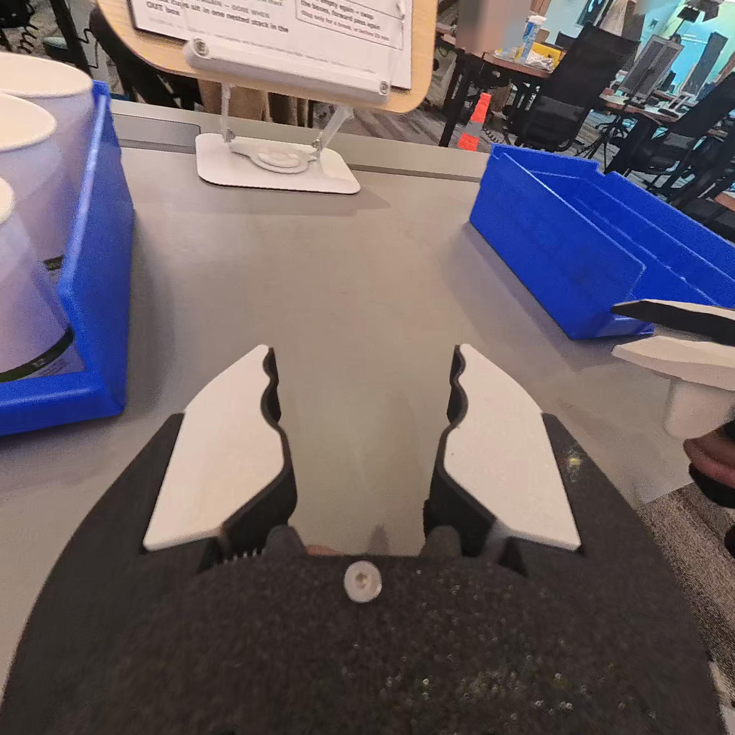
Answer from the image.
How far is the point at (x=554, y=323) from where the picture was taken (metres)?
0.369 m.
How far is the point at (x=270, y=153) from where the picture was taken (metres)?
0.469 m.
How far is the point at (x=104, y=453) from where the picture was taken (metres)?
0.184 m.
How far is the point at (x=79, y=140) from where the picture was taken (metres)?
0.237 m.
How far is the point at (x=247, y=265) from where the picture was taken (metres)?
0.317 m.
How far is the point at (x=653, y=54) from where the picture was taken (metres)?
2.280 m.
